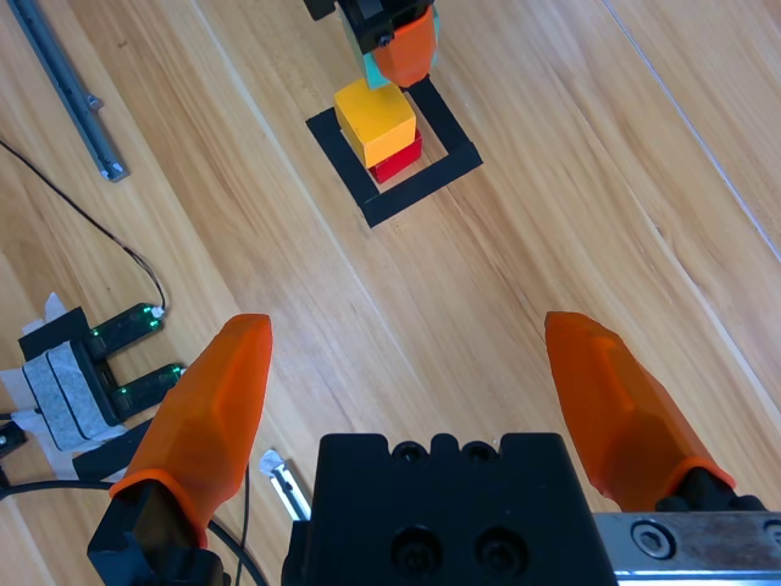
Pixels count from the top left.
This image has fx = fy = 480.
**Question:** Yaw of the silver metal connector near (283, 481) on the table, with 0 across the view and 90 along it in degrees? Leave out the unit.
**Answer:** 55

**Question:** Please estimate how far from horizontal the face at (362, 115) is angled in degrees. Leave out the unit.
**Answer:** 1

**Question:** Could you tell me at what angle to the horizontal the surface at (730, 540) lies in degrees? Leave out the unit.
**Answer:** 52

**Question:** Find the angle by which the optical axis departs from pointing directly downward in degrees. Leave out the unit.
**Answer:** 6

